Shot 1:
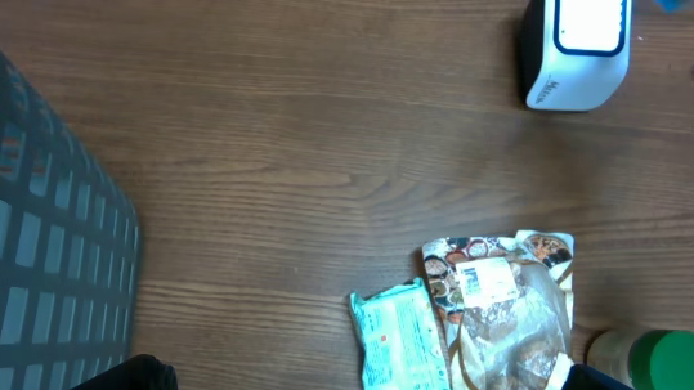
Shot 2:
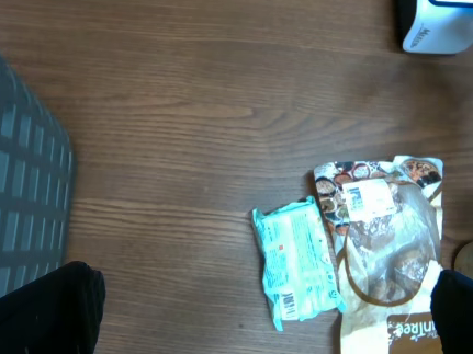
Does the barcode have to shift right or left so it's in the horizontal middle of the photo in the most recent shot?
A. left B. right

A

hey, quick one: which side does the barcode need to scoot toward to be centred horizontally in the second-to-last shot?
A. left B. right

A

